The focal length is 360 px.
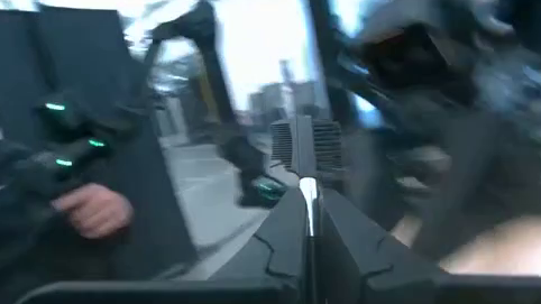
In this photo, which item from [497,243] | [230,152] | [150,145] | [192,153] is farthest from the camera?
[192,153]

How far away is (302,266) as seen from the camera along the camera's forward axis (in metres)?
0.067

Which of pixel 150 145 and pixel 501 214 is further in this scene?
pixel 150 145

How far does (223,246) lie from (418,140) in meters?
2.557

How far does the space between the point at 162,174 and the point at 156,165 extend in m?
0.068

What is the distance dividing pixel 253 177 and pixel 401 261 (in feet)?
2.205

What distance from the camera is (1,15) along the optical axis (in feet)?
5.423

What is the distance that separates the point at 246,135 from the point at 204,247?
2160mm

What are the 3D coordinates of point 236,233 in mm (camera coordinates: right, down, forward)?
(-261, 624, 2795)

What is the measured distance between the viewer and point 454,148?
6.42 inches

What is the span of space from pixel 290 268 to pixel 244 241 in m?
2.654

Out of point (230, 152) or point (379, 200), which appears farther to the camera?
point (230, 152)

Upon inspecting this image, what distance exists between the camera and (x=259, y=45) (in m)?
4.343

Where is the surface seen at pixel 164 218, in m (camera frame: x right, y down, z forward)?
(-0.668, 0.416, 2.309)

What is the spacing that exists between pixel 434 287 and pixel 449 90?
0.592 feet

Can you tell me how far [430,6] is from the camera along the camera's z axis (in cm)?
17.8

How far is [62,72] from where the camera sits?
182.9cm

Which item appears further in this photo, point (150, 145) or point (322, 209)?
point (150, 145)

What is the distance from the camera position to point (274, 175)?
0.745 meters

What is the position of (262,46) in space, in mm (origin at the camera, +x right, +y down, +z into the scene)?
(-101, -1271, 4348)

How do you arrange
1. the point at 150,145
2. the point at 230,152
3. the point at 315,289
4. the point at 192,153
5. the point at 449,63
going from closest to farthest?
the point at 315,289
the point at 449,63
the point at 230,152
the point at 150,145
the point at 192,153

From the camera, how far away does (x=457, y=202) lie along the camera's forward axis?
150mm

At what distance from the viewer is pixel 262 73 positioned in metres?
4.411
